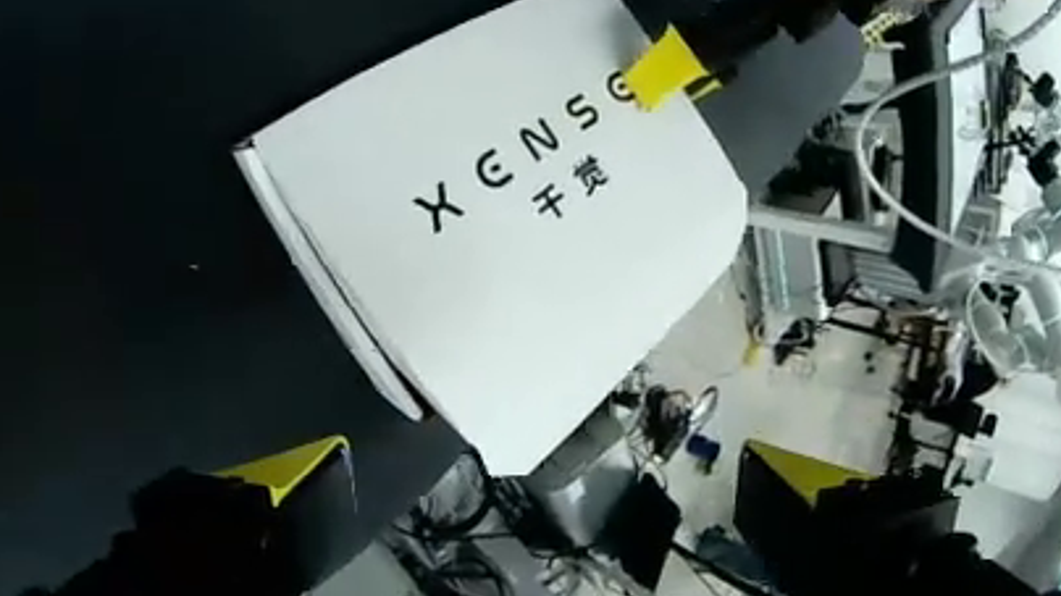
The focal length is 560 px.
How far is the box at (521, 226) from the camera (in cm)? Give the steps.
True span ~ 16.2 cm
Opposite edges: (405, 51), (622, 377)
Span in the image = sqrt((622 - 405)**2 + (377 - 51)**2) = 392 px
Distance from the camera = focal length * true span / span in the image = 560 * 16.2 / 392 = 23.1 cm
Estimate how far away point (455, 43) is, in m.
0.214
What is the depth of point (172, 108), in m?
0.182
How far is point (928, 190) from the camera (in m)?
1.114
